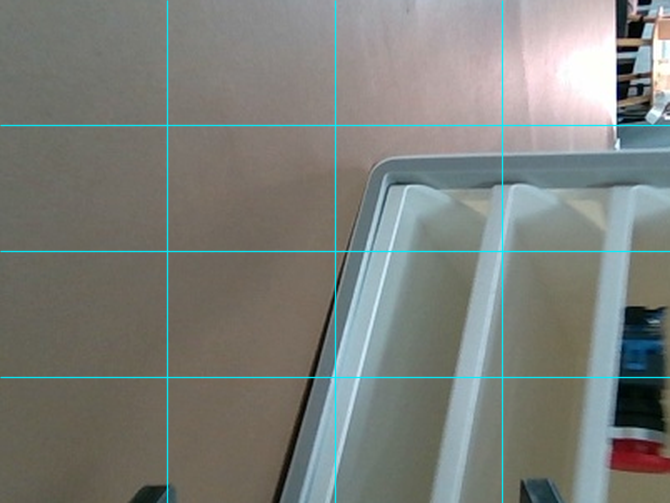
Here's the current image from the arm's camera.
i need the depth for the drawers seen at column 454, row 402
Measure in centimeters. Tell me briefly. About 32.3 cm.
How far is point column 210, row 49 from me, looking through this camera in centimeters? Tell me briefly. It's 27.7 cm away.
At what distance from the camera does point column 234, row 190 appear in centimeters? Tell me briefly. Point column 234, row 190 sits about 29.5 cm away.
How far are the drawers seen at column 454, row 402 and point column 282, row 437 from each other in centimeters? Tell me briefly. Around 9.2 cm, point to point.
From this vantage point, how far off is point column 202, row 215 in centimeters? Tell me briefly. Around 27.9 cm.
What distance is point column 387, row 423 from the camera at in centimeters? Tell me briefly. It's 35.8 cm away.
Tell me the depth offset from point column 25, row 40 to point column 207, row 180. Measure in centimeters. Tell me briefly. Roughly 7.4 cm.
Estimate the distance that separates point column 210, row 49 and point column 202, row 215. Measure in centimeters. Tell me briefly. roughly 7.0 cm
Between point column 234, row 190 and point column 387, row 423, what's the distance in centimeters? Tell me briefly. It's about 15.7 cm.
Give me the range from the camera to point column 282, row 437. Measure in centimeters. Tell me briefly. Point column 282, row 437 sits about 34.0 cm away.
